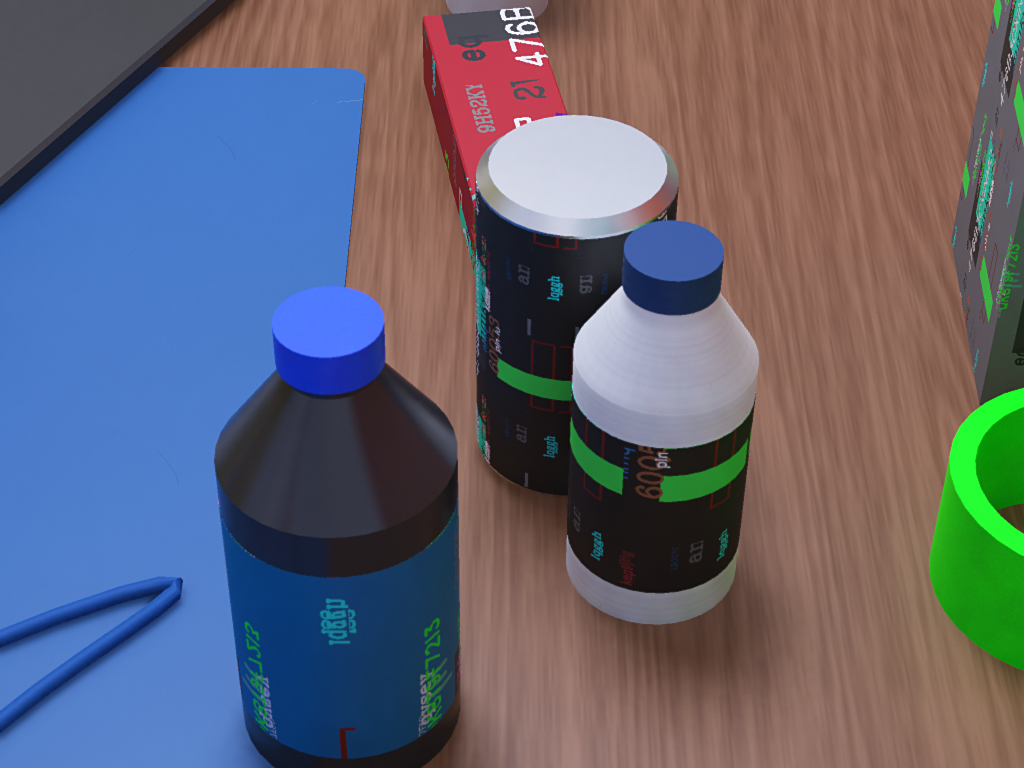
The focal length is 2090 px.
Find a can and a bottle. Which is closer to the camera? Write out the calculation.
Can: pixel (551, 275), depth: about 66.5 cm
Bottle: pixel (342, 547), depth: about 56.6 cm
Depths: 56.6 < 66.5
Closer: bottle
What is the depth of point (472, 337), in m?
0.800
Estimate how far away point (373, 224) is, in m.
0.854
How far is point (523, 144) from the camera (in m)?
0.684
